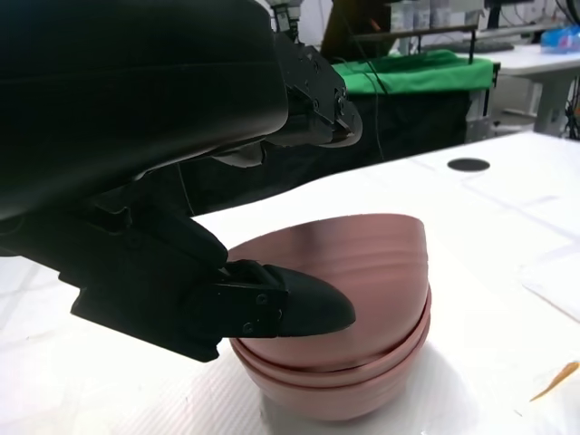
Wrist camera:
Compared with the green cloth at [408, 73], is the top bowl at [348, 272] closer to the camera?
Yep.
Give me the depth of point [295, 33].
Close to 1.253 m.
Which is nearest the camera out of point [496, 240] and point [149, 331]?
Point [149, 331] is closer.
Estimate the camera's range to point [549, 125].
It's roughly 1.175 m from the lens.
